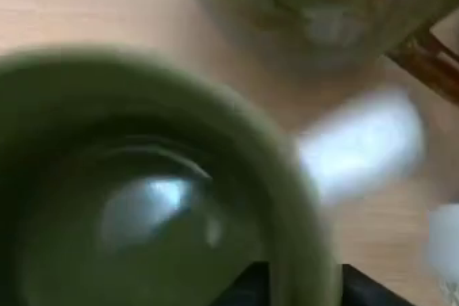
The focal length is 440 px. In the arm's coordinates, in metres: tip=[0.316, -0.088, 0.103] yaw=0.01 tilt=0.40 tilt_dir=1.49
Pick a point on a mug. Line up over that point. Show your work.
Mug: pixel (81, 247)
Spot straight below the gripper: (278, 257)
Offset right in the picture ≈ -0.067 m
Offset up in the picture ≈ 0.007 m
Picture right, in the arm's axes = (cos(yaw), sin(yaw)) = (cos(0.01), sin(0.01)) = (1.000, 0.010)
Picture up, in the arm's axes = (-sin(yaw), cos(yaw)) = (-0.010, 1.000)
Move = offset right × picture right + offset up × picture up = -0.067 × (1.000, 0.010) + 0.007 × (-0.010, 1.000) = (-0.067, 0.006) m
Target = tip + move = (0.316, -0.088) + (-0.067, 0.006) = (0.249, -0.082) m
Distance to move = √((-0.067)² + 0.006²) = 0.067 m
Lined up before moving (within 0.02 m)? 0.067 ≥ 0.02, so no
